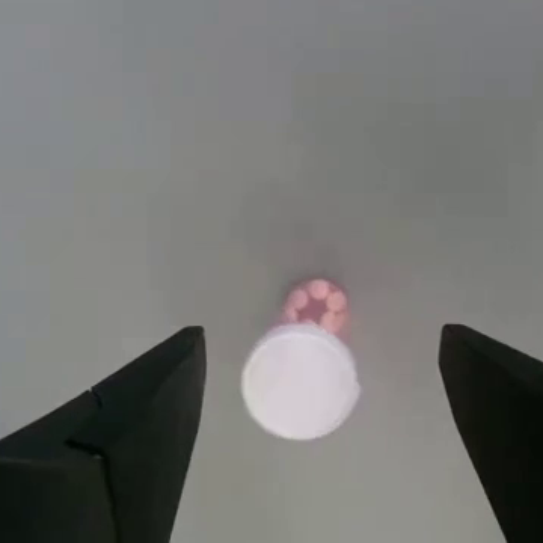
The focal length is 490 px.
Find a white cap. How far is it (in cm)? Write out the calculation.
Location: (299, 379)
Opposite edges: (249, 357), (351, 408)
Span in the image = √((351 - 249)² + (408 - 357)²) = 114 px
True span ≈ 2.5 cm
Depth = focal length × true span / span in the image = 490 × 2.5 / 114 = 10.7 cm
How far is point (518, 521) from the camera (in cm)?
8.2
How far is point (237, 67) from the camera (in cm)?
15.9
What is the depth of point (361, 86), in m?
0.155
